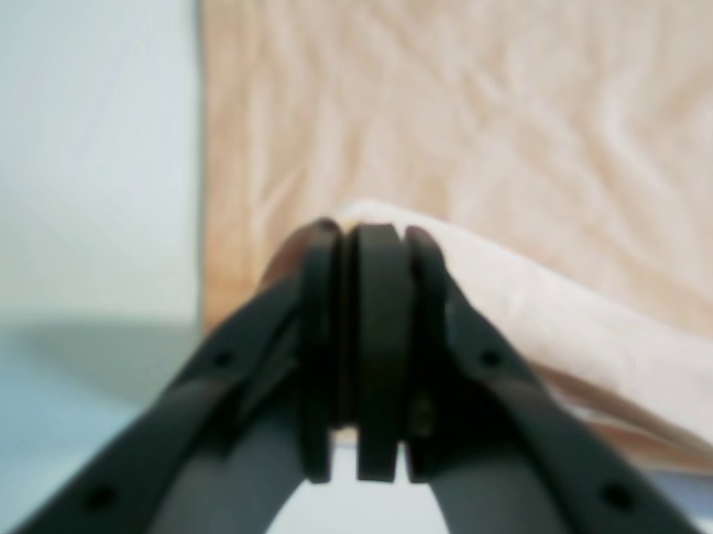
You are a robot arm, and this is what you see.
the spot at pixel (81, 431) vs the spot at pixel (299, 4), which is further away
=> the spot at pixel (299, 4)
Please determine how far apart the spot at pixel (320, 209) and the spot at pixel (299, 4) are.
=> 9.6 centimetres
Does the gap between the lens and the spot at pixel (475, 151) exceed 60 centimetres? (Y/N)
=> N
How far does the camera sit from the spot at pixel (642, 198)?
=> 24.5 centimetres
